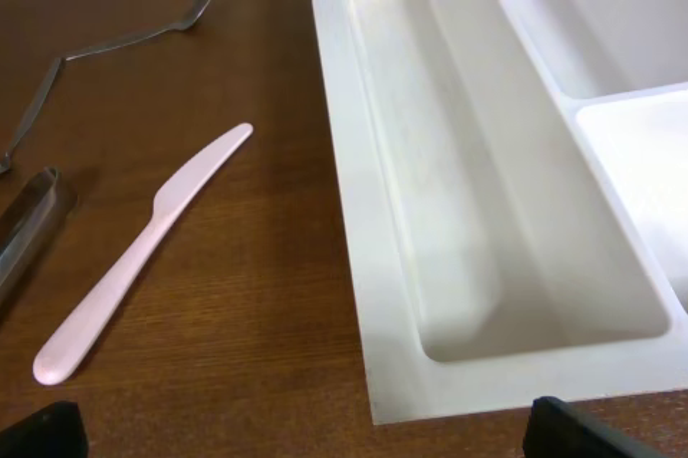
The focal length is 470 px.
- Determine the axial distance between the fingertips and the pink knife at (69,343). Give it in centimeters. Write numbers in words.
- Eleven centimetres
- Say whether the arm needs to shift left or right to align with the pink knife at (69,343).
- Left
